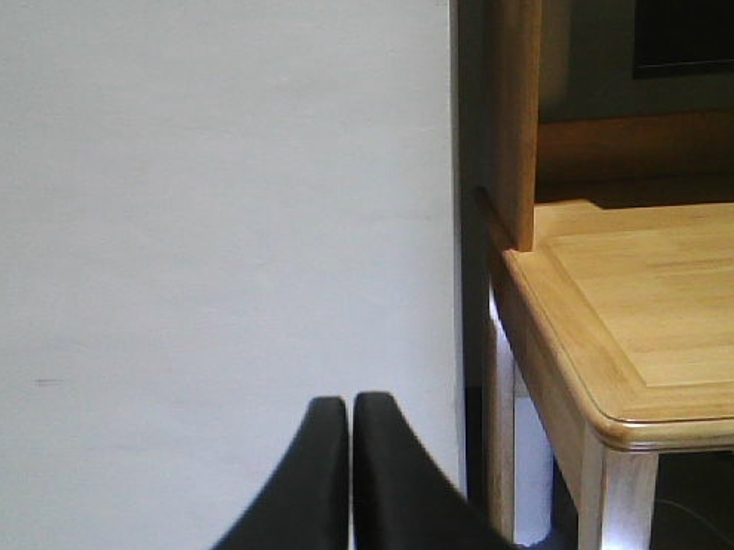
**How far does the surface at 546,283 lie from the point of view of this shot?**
67.9 centimeters.

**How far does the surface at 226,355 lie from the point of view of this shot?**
81.3 centimeters.

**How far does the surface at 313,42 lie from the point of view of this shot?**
68.2 centimeters.

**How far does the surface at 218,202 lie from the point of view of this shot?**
74.2 centimeters.

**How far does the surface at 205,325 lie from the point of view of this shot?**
79.7 centimeters.

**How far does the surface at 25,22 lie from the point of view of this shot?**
66.9 centimeters.

